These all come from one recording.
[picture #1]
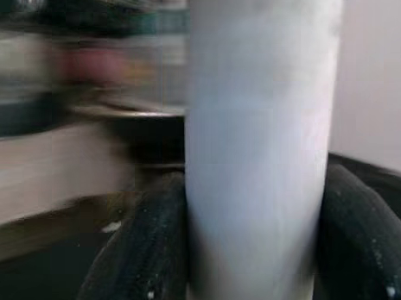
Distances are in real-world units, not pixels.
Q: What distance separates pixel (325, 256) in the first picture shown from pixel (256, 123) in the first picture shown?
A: 3.5 cm or so.
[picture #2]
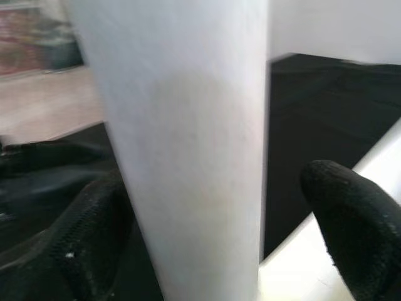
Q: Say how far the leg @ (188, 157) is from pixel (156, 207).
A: It's about 1.9 cm.
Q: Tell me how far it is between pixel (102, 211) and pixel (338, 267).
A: roughly 7.3 cm
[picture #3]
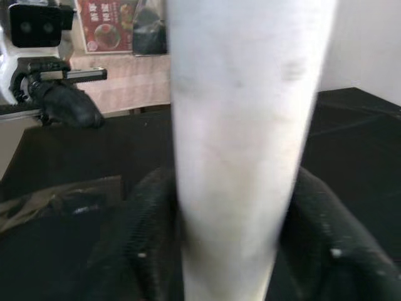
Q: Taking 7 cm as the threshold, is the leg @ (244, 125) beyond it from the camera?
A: no
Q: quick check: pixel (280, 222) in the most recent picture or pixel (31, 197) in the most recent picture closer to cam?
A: That's pixel (280, 222) in the most recent picture.
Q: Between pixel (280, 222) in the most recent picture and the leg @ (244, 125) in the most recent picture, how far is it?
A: Around 3.4 cm, point to point.
